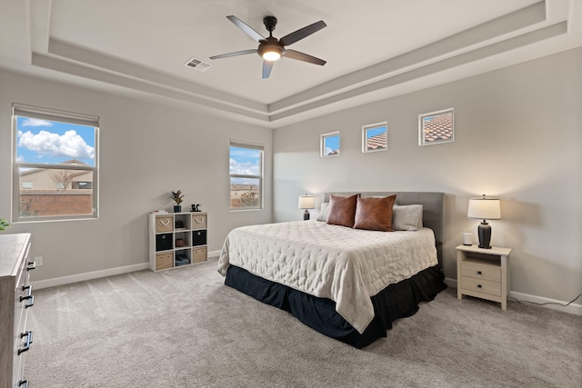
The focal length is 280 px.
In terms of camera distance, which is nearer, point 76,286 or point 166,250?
point 76,286

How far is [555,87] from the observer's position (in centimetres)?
289

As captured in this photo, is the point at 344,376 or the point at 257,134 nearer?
the point at 344,376

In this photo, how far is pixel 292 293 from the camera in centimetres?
273

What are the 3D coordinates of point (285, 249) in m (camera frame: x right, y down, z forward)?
(-0.05, 0.56, 2.78)

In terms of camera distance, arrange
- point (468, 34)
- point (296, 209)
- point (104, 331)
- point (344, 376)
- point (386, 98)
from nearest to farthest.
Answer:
point (344, 376)
point (104, 331)
point (468, 34)
point (386, 98)
point (296, 209)

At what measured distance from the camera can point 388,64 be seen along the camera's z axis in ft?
11.8

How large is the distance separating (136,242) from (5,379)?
353 cm

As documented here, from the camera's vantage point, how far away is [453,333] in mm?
2354

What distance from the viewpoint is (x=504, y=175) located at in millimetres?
3184

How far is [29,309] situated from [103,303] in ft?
2.15

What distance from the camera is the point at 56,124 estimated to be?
3670 mm

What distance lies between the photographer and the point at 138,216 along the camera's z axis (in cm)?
430

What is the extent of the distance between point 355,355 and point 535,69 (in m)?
3.50

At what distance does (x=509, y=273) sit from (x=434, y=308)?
1071 millimetres

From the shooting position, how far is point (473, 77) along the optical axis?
3418 millimetres

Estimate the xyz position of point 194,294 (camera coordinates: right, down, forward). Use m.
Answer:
(-1.14, 1.19, 3.25)

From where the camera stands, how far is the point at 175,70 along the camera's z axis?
388 cm

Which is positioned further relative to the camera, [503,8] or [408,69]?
[408,69]

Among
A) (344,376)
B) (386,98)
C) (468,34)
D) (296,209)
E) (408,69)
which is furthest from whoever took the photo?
(296,209)

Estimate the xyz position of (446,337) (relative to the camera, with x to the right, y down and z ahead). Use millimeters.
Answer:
(1299, 1197, 2295)

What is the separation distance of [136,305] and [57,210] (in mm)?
1894

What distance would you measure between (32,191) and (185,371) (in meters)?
3.26
